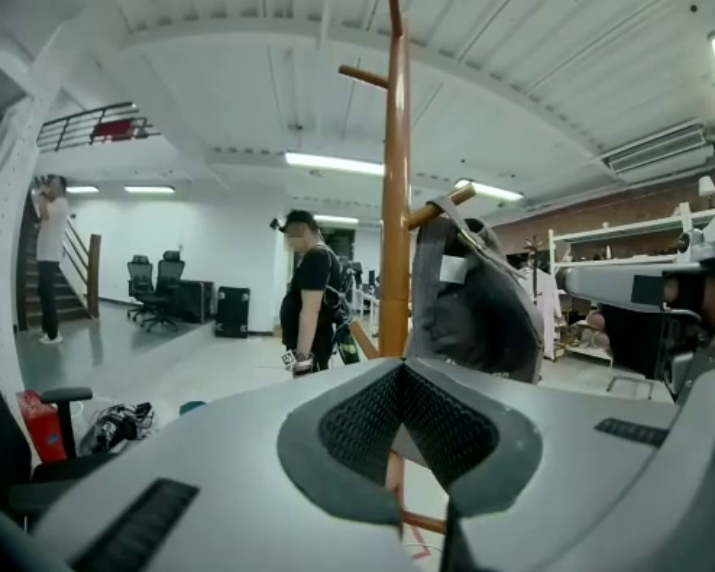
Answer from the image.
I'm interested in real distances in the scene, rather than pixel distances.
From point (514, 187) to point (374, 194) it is 2.7 metres.
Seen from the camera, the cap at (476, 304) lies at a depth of 0.2 metres.
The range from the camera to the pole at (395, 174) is 0.2 metres.
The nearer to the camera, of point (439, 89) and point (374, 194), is point (439, 89).
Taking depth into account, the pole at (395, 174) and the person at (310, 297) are 1.0 metres apart.
